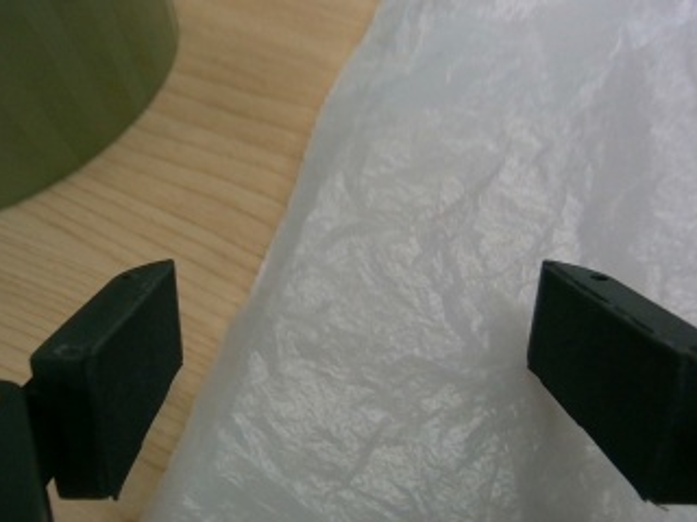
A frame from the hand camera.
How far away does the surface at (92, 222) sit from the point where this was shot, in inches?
5.5 inches

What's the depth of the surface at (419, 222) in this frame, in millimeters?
135 millimeters

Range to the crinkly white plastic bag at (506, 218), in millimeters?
136 millimeters

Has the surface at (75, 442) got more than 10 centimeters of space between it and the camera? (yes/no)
no

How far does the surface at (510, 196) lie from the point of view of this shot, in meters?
0.140 meters

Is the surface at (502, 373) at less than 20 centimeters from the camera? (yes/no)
yes

